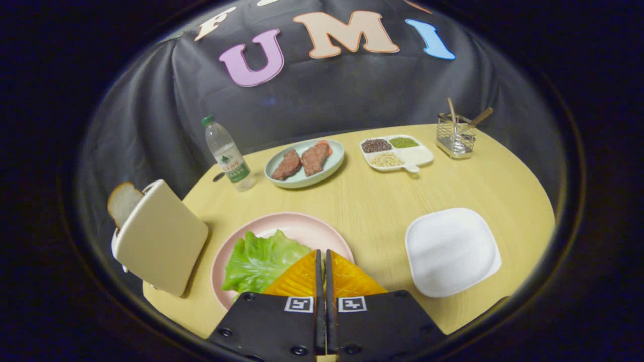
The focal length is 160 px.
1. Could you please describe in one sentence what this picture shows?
A wide-angle view from behind a black and orange gripper shows a light wooden table set with a toaster, a water bottle and several dishes of food, with a dark cloth and large colourful letters behind it.
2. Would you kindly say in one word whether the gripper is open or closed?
Closed
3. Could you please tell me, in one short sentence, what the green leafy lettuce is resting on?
The lettuce is on a pink plate.
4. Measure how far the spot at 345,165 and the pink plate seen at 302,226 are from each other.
I get 21.6 centimetres.
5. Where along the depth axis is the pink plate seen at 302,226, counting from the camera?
Maybe 25.4 centimetres.
